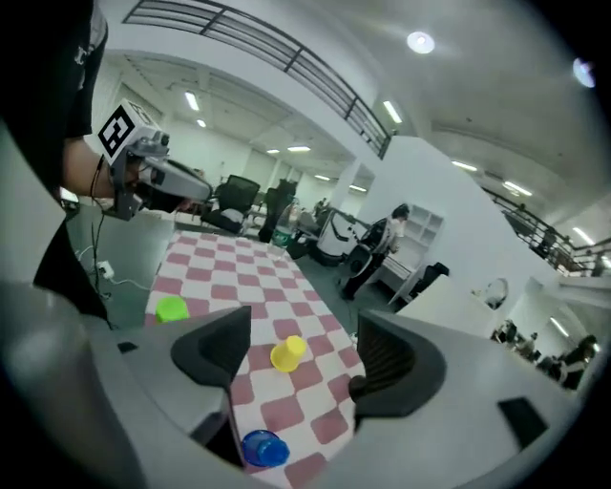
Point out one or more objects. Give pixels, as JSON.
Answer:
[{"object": "small round blue plastic cup", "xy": [262, 446]}]

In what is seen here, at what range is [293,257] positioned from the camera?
163.7 centimetres

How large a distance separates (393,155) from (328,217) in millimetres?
2555

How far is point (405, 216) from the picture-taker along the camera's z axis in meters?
1.79

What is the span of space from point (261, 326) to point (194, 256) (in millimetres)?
372

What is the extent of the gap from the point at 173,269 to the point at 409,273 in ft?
9.23

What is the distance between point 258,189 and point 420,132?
601.2 cm

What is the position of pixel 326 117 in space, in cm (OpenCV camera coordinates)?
(44.0, -224.5, 217.7)

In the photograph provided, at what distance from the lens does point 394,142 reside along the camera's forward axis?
3022mm

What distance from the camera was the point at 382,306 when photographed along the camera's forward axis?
2223 millimetres

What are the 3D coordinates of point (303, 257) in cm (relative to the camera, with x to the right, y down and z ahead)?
(1.9, 33.5, 277.9)

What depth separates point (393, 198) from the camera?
9.697ft

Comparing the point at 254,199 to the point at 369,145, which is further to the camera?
the point at 369,145

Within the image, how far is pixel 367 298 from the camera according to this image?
2275 millimetres

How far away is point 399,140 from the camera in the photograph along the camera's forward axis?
290.9cm

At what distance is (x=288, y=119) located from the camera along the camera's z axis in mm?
2612

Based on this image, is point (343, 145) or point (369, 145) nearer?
point (343, 145)
